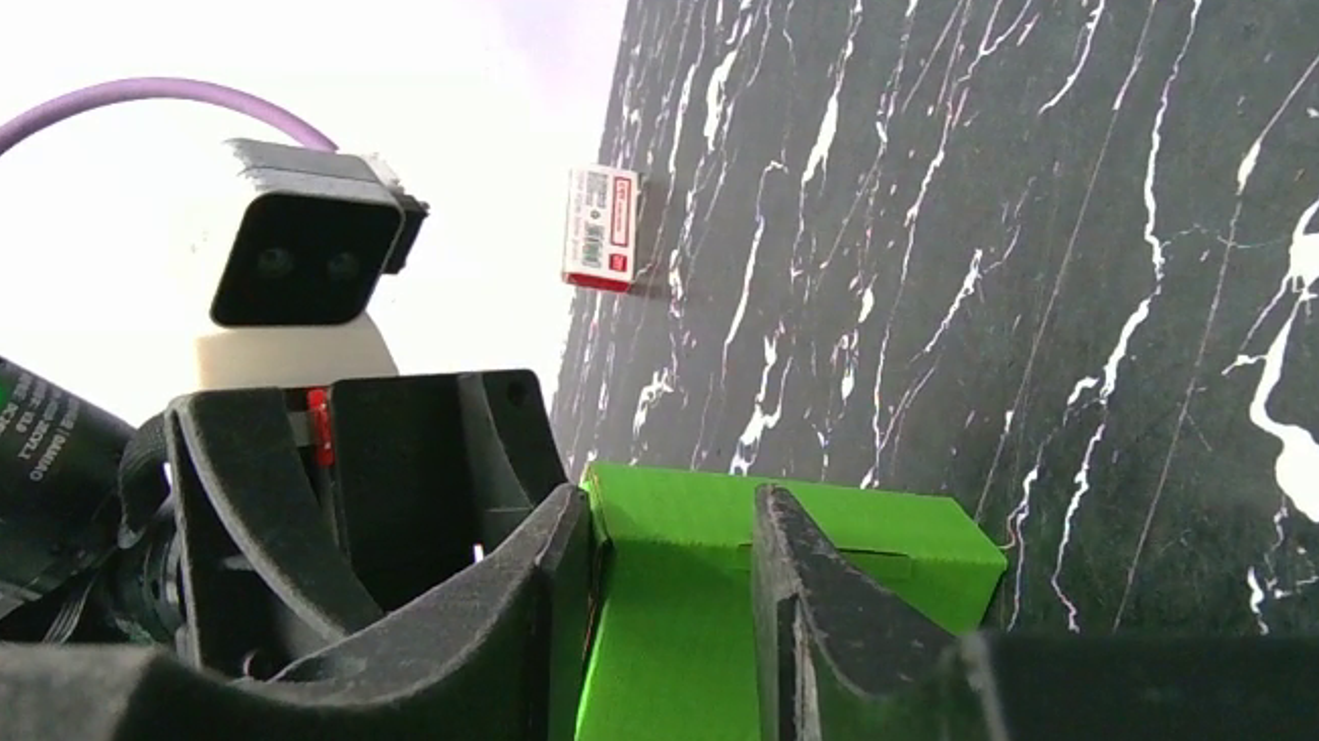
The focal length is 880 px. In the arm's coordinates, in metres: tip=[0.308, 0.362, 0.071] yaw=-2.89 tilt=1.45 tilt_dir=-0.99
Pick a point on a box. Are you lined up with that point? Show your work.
Box: pixel (603, 197)
Going straight down, the gripper lands at: (704, 507)
Error right in the picture ~ -0.278 m
Error up in the picture ~ 0.239 m
Picture right, in the arm's axes = (cos(yaw), sin(yaw)) = (cos(-2.89), sin(-2.89)) = (-0.969, -0.249)
Picture up, in the arm's axes = (-sin(yaw), cos(yaw)) = (0.249, -0.969)
Move = error right * picture right + error up * picture up = -0.278 * (-0.969, -0.249) + 0.239 * (0.249, -0.969) = (0.329, -0.162) m
Goal = tip + move = (0.308, 0.362) + (0.329, -0.162) = (0.637, 0.200) m
Length of the move = sqrt(0.329**2 + (-0.162)**2) = 0.367 m
Lined up (within 0.02 m)? 0.367 >= 0.02, so no
